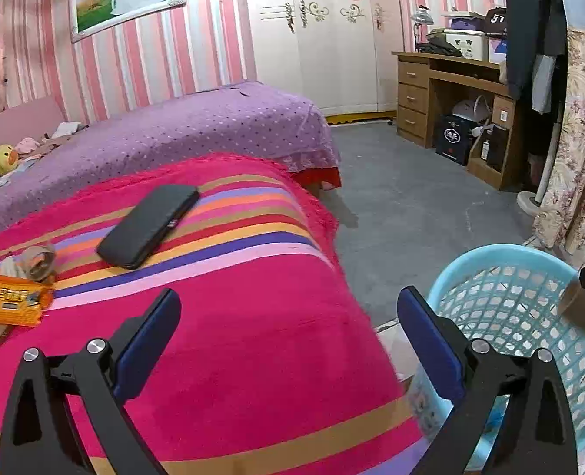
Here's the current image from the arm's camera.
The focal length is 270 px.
Work out whether point (137, 423) or point (464, 109) is the more distant one. Use a full sentence.
Ranking point (137, 423) and point (464, 109) by depth, the farther comes out as point (464, 109).

Along the camera's viewing axis, how much farther is point (383, 177) than the purple dotted cover at (201, 131)? Use a full sentence. If it isn't there, say 'can't see it'.
The distance from the camera to point (383, 177) minus the distance to the purple dotted cover at (201, 131) comes out to 0.587 m.

Quick one: depth of point (336, 185)? Use a full sentence.
The range from the camera to point (336, 185) is 1.112 m.

